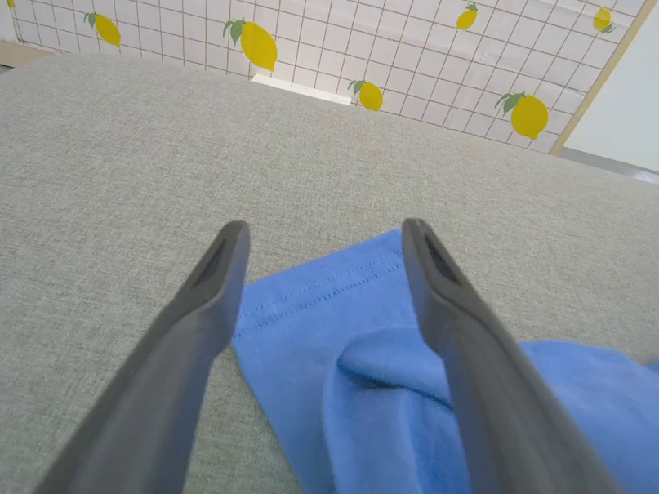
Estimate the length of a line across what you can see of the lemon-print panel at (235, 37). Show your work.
True size ≈ 130.3 cm
Endpoints: (18, 37), (626, 37)
Size in pixels = 626 − 18 = 608 px
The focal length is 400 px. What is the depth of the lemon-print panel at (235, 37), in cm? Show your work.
Depth = focal length × true size ÷ size in pixels = 400 × 130.3 ÷ 608 = 85.7 cm
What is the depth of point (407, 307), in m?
0.194
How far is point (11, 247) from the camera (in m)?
0.189
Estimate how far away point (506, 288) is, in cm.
21.9
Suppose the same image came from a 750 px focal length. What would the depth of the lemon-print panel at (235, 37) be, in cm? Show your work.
Depth = focal length × true size ÷ size in pixels = 750 × 130.3 ÷ 608 = 160.7 cm
